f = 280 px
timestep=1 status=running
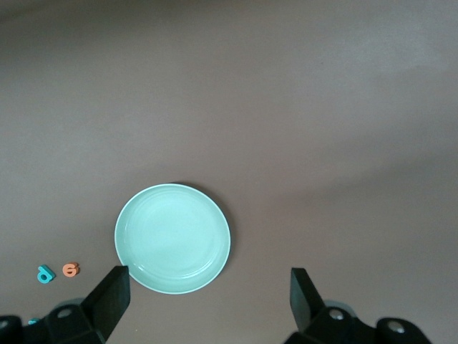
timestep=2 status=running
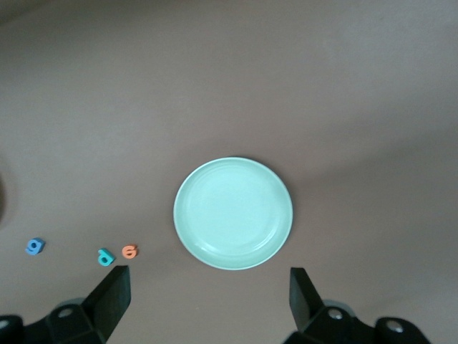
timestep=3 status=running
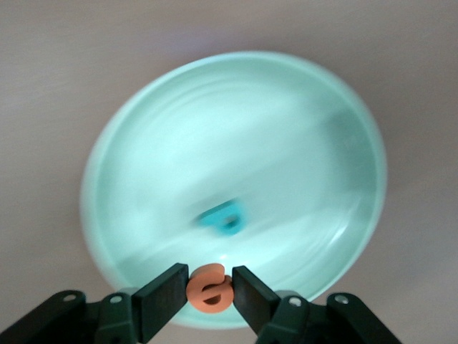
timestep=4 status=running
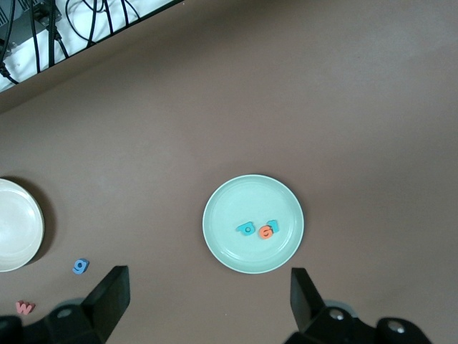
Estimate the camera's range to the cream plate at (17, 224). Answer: The distance from the camera to the cream plate at (17, 224) is 59.0 centimetres.
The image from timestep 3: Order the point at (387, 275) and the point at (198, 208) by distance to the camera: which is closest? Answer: Depth-wise, of the point at (387, 275) and the point at (198, 208), the nearer is the point at (198, 208).
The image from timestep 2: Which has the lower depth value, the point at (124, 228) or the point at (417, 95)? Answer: Of the two, the point at (124, 228) and the point at (417, 95), the one nearest the camera is the point at (417, 95).
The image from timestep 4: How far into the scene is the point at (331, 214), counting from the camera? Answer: Looking through the camera, the point at (331, 214) is about 56.2 centimetres away.
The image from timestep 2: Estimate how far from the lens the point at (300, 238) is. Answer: Seen from the camera, the point at (300, 238) lies at a depth of 49.5 centimetres.
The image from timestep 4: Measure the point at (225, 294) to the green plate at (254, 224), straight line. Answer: The distance separating the point at (225, 294) and the green plate at (254, 224) is roughly 16.3 centimetres.
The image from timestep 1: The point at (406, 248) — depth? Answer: From where the picture was taken, the point at (406, 248) is about 49.6 centimetres away.
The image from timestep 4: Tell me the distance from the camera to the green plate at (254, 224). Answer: The green plate at (254, 224) is at a depth of 56.6 centimetres.
